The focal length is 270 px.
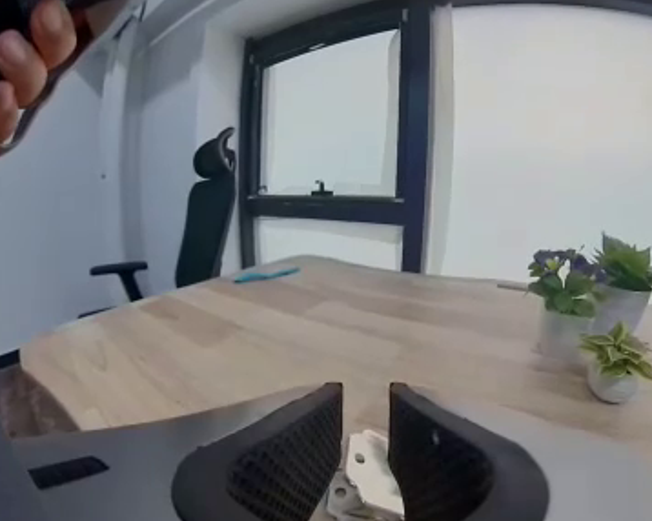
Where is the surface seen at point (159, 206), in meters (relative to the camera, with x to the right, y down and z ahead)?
(-0.947, -0.296, 1.440)

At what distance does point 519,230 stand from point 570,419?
33.23 inches

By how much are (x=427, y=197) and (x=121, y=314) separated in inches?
37.71

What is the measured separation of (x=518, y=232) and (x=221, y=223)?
1032mm

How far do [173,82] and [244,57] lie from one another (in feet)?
1.312

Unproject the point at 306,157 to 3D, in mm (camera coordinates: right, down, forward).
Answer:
(-96, -484, 1249)

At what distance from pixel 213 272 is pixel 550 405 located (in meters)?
0.892

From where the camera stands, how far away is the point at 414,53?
0.825 m

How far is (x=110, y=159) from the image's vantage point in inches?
53.93

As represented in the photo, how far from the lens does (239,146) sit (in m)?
1.369

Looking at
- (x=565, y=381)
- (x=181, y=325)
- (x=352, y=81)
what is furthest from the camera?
(x=352, y=81)

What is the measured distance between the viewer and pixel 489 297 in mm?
512

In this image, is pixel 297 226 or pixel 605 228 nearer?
pixel 605 228

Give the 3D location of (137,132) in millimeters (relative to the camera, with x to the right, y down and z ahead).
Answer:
(-1218, -798, 1501)

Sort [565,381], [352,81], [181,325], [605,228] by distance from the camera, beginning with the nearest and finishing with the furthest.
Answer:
1. [565,381]
2. [181,325]
3. [605,228]
4. [352,81]

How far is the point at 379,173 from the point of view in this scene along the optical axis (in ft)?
3.506

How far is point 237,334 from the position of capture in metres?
0.405

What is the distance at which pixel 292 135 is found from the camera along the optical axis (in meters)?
1.265

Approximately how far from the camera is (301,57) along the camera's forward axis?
112.7 cm

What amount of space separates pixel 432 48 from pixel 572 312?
1016mm

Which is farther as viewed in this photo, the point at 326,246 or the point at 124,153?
the point at 124,153

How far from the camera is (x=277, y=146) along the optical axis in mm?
1328
